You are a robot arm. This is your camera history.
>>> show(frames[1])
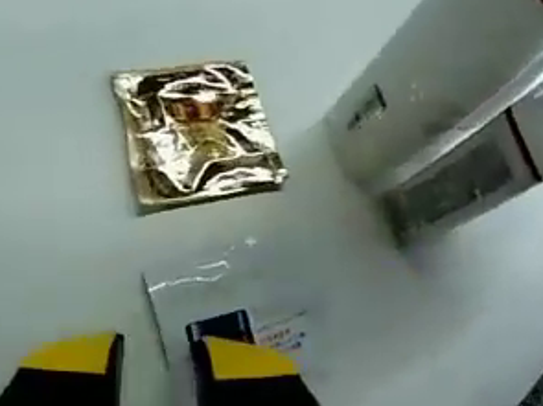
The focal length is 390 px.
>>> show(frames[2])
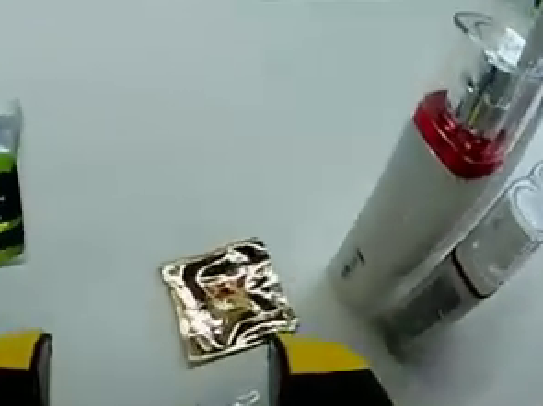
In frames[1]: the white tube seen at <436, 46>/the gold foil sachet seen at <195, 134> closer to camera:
The white tube.
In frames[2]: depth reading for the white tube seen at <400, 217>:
16.8 centimetres.
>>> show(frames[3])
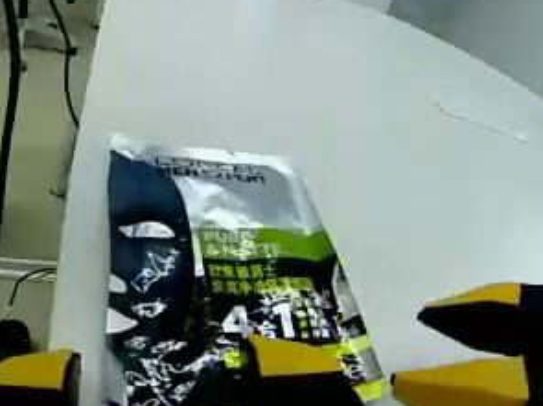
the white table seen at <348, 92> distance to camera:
40.2 centimetres.
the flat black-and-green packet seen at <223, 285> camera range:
16.9 centimetres.
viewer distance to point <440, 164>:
36.4 centimetres.
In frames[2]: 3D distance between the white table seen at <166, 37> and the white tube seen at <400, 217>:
32.6 centimetres.
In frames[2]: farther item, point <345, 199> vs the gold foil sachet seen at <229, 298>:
Point <345, 199>.
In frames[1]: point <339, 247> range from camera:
16.8 centimetres.
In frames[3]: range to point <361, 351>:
17.3 centimetres.
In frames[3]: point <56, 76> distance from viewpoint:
151.8 centimetres.
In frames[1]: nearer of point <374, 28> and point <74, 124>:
Point <74, 124>.
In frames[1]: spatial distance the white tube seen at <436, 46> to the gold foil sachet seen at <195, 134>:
10.1 centimetres.
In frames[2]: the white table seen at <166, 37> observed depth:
37.9 centimetres.
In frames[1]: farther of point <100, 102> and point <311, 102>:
Point <311, 102>.
